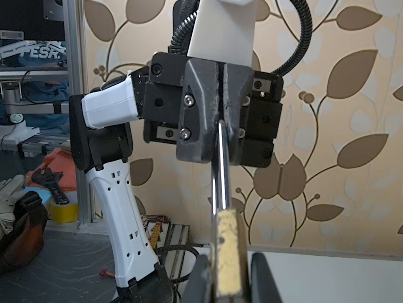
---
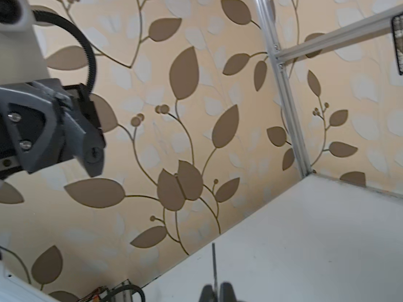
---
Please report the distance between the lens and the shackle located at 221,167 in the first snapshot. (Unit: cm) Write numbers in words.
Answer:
Twelve centimetres.
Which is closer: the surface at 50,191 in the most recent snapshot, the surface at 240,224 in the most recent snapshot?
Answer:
The surface at 50,191 in the most recent snapshot.
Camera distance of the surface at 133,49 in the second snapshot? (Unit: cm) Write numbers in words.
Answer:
Seventy-one centimetres.
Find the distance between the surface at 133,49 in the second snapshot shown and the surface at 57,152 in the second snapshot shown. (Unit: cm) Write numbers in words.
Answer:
Fifty-eight centimetres.
